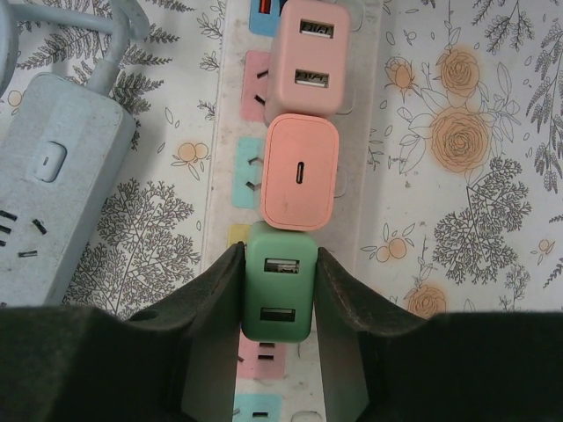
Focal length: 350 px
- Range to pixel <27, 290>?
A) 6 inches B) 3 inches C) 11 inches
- A
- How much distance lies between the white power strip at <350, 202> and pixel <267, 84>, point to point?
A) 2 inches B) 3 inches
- B
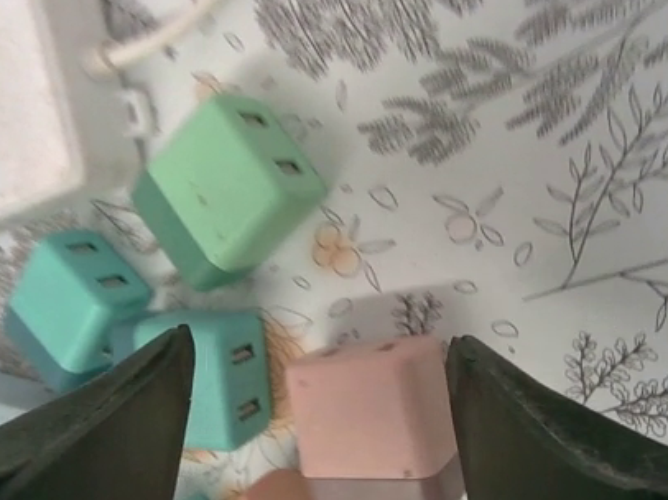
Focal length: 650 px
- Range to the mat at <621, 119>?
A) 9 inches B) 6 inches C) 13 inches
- B
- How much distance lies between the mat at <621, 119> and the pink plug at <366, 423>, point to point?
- 4 inches.
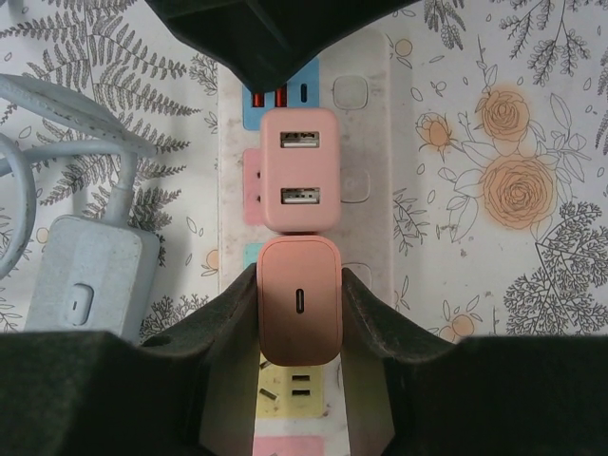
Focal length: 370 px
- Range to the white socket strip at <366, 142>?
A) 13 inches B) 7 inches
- B
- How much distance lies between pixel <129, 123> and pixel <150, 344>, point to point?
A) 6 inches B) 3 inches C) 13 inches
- A
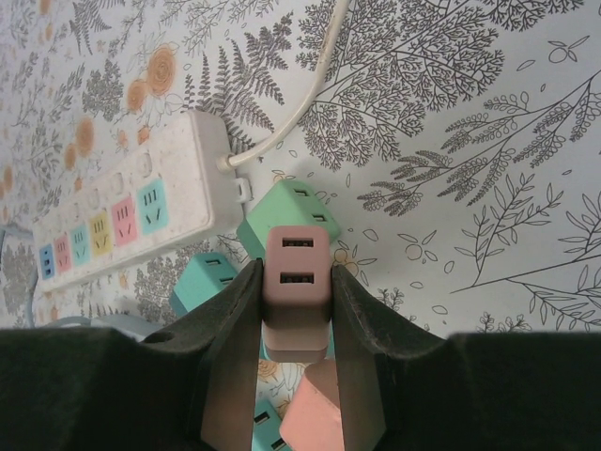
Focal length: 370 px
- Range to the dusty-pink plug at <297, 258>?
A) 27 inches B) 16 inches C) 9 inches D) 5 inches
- D
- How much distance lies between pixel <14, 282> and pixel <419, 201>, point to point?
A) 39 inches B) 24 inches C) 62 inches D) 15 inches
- B
